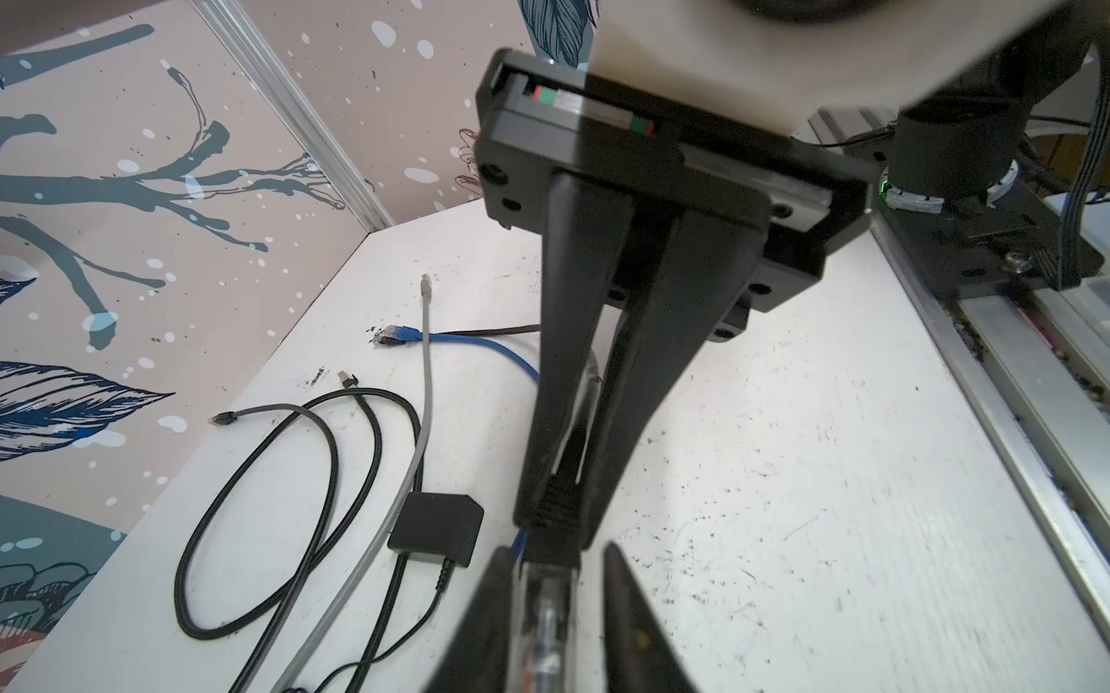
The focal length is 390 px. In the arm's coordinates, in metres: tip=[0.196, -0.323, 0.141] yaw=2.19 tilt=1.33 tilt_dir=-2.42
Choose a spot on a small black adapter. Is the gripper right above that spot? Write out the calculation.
Small black adapter: at (437, 525)
Spot straight below the gripper: (549, 563)
Gap right in the picture ≈ -0.120 m
Gap up in the picture ≈ 0.075 m
Picture right, in the arm's axes = (cos(yaw), sin(yaw)) = (cos(2.19), sin(2.19)) = (-0.580, 0.814)
Picture up, in the arm's axes = (-sin(yaw), cos(yaw)) = (-0.814, -0.580)
Move = gap right × picture right + gap up × picture up = -0.120 × (-0.580, 0.814) + 0.075 × (-0.814, -0.580) = (0.009, -0.141) m
New position = tip + move = (0.196, -0.323) + (0.009, -0.141) = (0.205, -0.464) m
Distance to move = √(0.009² + (-0.141)²) = 0.141 m
Lined up (within 0.02 m)? 0.141 ≥ 0.02, so no
